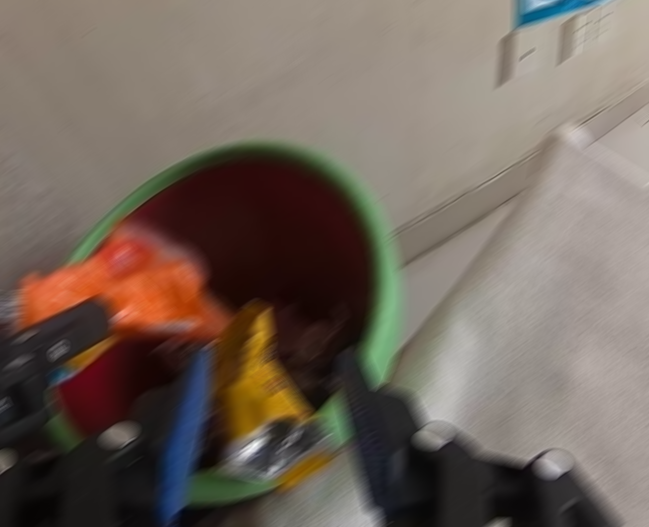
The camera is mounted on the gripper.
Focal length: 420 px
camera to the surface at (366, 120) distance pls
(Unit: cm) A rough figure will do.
48
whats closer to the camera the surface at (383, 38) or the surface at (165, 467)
surface at (165, 467)
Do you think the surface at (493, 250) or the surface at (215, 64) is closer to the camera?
surface at (493, 250)
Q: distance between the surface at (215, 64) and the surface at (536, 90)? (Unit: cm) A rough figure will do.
55
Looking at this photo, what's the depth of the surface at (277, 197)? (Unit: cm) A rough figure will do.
30
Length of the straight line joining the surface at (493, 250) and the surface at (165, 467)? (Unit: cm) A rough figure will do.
22
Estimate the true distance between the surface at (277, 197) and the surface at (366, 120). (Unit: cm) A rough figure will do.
23
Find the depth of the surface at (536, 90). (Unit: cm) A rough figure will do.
60
